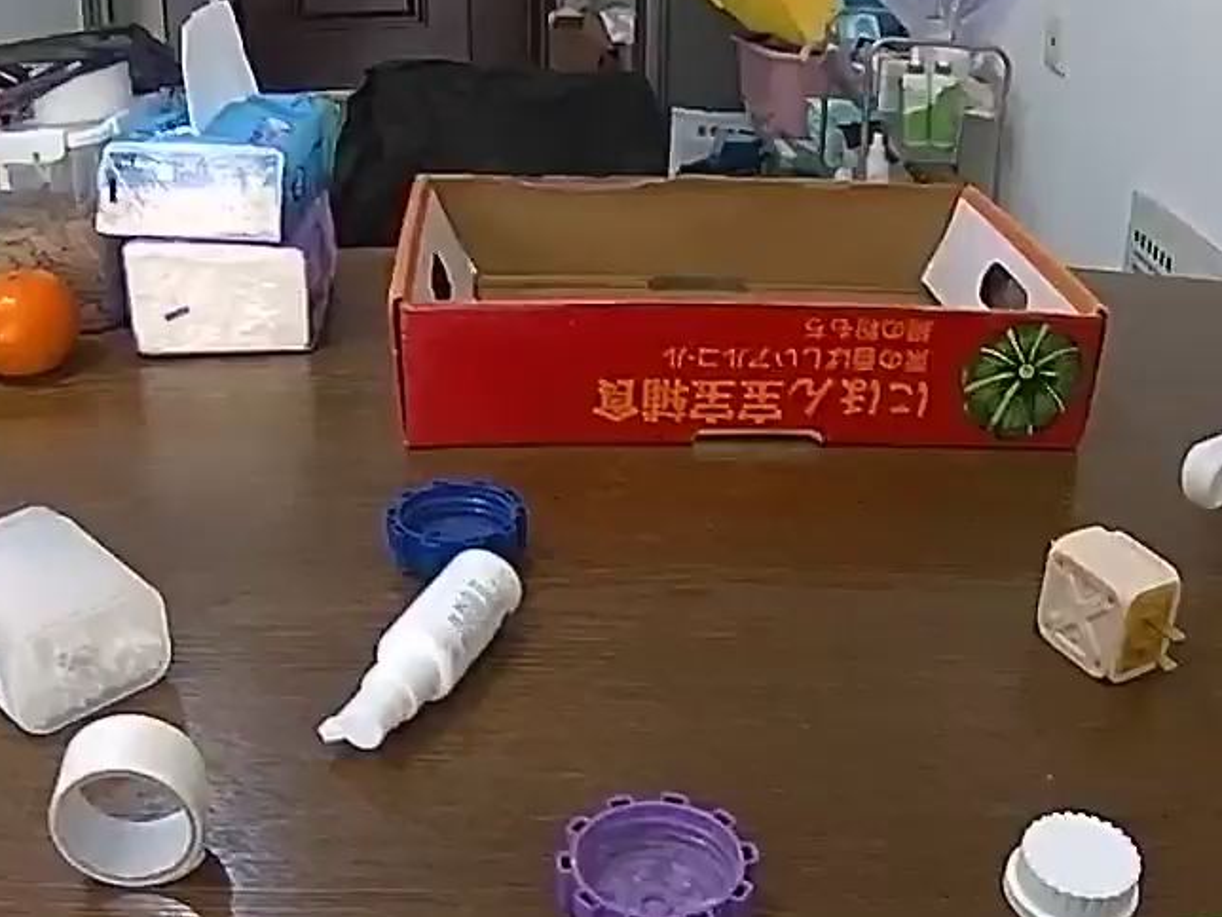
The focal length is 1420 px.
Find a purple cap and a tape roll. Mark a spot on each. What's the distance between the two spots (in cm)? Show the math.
Purple cap: pixel (655, 879), depth ≈ 39.2 cm
Tape roll: pixel (128, 811), depth ≈ 39.8 cm
Difference across the image ≈ 15.2 cm
Depth difference = 39.8 − 39.2 = 0.6 cm
Total distance = √(difference across the image² + depth difference²) = √(15.2² + 0.6²) = 15.2 cm
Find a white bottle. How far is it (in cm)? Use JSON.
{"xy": [465, 604], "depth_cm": 48.6}
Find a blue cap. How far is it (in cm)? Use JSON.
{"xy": [465, 502], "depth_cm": 56.7}
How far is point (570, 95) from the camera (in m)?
1.93
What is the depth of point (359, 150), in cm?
199.5
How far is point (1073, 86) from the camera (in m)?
1.90
